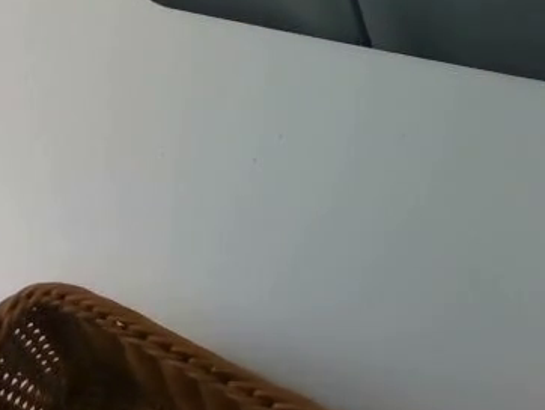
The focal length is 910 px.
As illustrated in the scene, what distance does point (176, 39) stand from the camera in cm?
60.3

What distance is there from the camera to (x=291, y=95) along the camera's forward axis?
1.852ft

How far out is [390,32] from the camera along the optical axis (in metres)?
0.634

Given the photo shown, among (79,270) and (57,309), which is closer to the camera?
(57,309)

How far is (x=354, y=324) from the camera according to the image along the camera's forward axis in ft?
1.629

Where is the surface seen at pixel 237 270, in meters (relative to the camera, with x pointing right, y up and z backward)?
(-0.020, -0.038, -0.528)

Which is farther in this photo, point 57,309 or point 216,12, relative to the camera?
point 216,12

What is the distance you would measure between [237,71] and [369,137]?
0.324 ft

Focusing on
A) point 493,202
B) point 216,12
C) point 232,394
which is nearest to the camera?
point 232,394

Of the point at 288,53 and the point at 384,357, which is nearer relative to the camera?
the point at 384,357

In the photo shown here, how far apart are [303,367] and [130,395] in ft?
0.320

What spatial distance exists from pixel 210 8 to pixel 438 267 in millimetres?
305

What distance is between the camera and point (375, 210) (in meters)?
0.520

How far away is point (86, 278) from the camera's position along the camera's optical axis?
0.552 metres

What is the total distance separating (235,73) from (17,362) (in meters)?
0.220

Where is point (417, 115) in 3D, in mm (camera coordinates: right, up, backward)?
(85, 52, -536)

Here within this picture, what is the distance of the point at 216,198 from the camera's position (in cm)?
55.1

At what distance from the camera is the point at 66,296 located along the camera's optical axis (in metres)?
0.468

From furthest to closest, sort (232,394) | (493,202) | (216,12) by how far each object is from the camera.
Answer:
1. (216,12)
2. (493,202)
3. (232,394)

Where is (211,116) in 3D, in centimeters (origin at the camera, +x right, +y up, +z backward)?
(-3.7, 5.4, -57.4)

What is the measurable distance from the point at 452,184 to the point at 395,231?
4.2 cm

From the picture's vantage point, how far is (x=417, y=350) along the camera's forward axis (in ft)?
1.580

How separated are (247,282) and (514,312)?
0.150m
